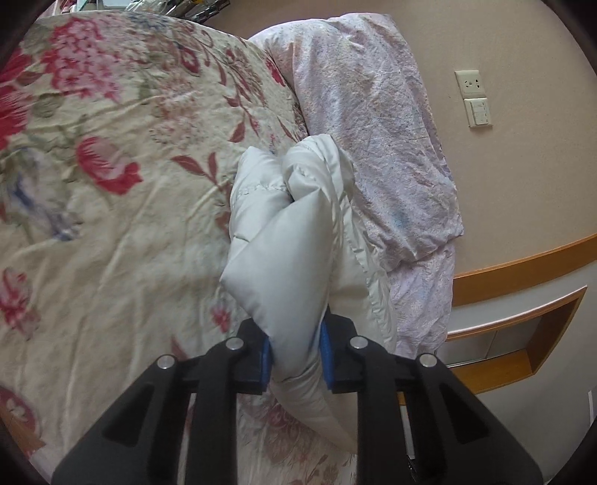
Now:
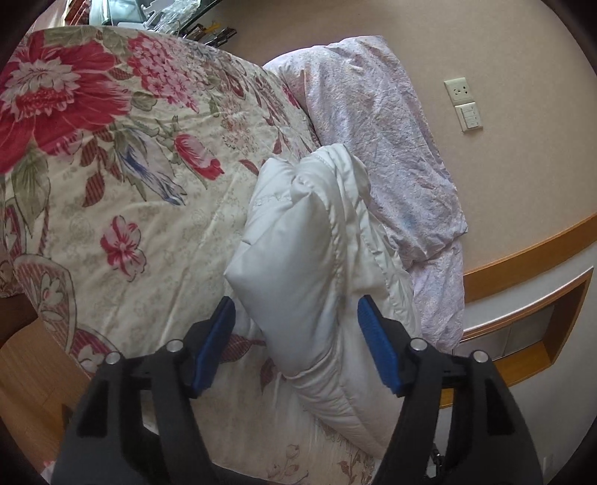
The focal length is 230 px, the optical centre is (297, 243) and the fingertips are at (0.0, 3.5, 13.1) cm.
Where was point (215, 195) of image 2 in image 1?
[123, 215]
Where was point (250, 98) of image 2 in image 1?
[209, 74]
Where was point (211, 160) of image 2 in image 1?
[126, 165]
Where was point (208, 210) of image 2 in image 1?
[112, 238]
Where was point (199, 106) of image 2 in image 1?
[124, 93]
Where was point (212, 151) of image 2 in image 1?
[130, 152]
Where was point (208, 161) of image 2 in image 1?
[121, 168]
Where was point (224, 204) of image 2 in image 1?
[137, 225]
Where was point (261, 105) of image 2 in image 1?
[224, 82]
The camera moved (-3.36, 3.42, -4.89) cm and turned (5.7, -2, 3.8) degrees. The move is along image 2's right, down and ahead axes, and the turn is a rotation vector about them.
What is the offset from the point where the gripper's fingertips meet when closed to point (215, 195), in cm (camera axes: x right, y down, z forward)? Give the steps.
Same point in image 1: (123, 215)
Lens distortion: too large to triangulate
Depth by eye ≈ 15.0 cm
Right of the camera ≈ -5.7 cm
Down from the camera ≈ -3.4 cm
From the fingertips = (right, down, depth) - fingertips = (-5.7, -3.4, 15.0) - (0.0, 3.5, 13.1) = (-5.7, -6.9, 1.9) cm
Would the fingertips close on that exact spot? no
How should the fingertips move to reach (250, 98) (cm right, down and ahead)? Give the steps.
Same point in image 1: (209, 74)
Lens distortion: too large to triangulate
Depth by eye ≈ 23.3 cm
Right of the camera ≈ -5.7 cm
Down from the camera ≈ -17.5 cm
From the fingertips = (right, down, depth) - fingertips = (-5.7, -17.5, 23.3) - (0.0, 3.5, 13.1) = (-5.7, -21.0, 10.2) cm
Would the fingertips close on that exact spot? no
